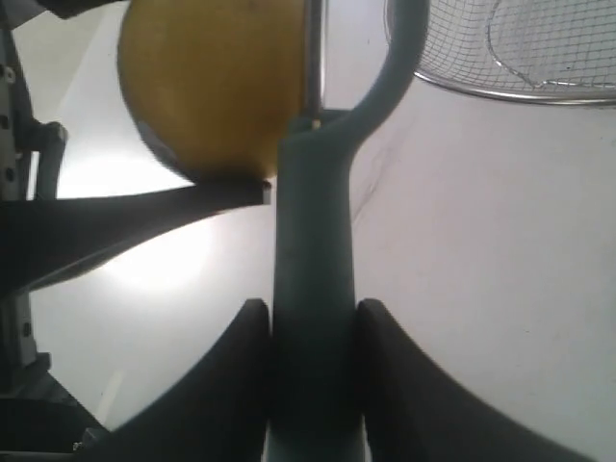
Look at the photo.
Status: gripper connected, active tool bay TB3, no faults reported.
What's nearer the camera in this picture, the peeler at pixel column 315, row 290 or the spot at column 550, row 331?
the peeler at pixel column 315, row 290
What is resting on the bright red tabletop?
The surface is pale, not red
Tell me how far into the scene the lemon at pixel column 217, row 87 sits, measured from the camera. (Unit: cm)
11.5 centimetres
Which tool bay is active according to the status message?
TB3
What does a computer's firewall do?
It monitors network traffic and blocks connections that its rules don't allow.
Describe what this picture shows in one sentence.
A grey-green handled tool is seen close up between dark gripper fingers, with a rounded yellow-orange object beside it and a wire mesh item on a pale surface.
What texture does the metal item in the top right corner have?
It has a fine wire mesh with a grid of small holes.
